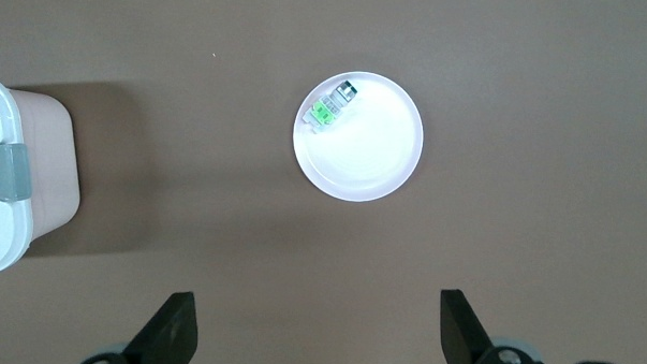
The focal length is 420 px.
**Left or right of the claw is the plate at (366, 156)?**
Should be right.

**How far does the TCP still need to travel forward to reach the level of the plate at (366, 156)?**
That'd be 44.5 centimetres.

